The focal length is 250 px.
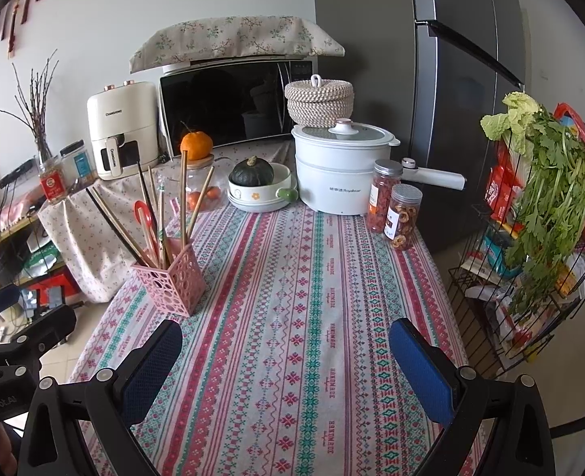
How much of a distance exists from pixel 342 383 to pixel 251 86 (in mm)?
717

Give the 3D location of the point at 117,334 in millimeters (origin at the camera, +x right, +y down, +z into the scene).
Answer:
(-283, 153, 307)

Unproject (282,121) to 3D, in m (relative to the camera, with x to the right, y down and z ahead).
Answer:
(-0.031, -0.357, 0.707)

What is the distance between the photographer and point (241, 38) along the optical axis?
495 millimetres

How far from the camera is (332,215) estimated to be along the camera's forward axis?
56.5 centimetres

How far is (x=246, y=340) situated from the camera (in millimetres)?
317

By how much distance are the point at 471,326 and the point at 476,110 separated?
0.65 metres

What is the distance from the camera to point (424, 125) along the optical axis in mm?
548

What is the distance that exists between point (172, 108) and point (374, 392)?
2.424ft

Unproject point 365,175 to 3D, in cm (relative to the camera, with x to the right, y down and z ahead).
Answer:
(14.9, -12.8, 47.8)

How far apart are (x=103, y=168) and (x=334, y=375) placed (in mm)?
809

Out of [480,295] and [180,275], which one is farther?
[480,295]

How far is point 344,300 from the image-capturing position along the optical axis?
37.1 cm

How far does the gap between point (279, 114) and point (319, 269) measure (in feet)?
1.67

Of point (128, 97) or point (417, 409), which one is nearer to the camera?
point (417, 409)

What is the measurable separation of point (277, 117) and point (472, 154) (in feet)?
2.19

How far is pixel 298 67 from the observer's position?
611mm

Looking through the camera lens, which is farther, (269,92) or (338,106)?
(269,92)

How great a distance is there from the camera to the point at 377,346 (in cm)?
29.9

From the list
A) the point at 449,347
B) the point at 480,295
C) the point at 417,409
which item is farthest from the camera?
the point at 480,295

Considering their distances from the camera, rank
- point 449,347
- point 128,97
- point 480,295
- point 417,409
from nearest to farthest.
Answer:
point 417,409
point 449,347
point 480,295
point 128,97

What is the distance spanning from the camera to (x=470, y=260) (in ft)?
1.55

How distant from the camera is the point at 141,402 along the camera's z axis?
62 millimetres
